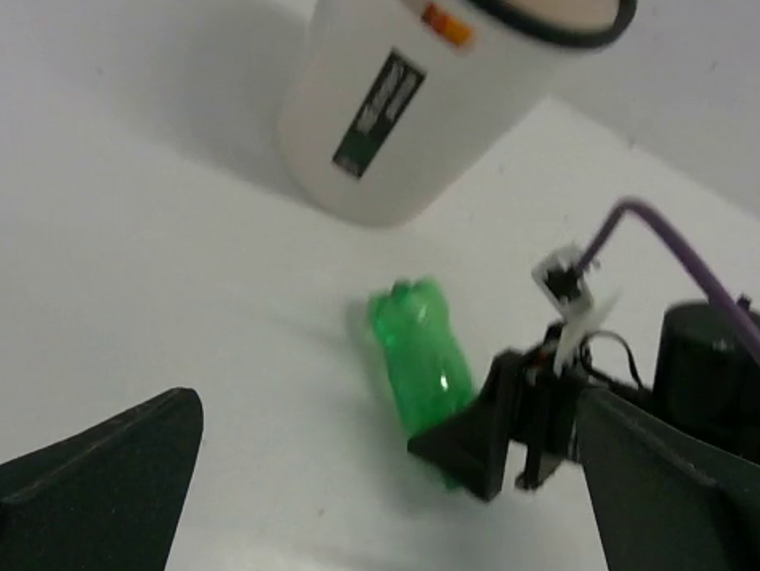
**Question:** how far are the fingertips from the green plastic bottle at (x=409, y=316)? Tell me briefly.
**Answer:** 321 mm.

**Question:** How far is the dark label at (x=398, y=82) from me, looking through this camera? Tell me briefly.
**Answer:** Estimated at 390 mm.

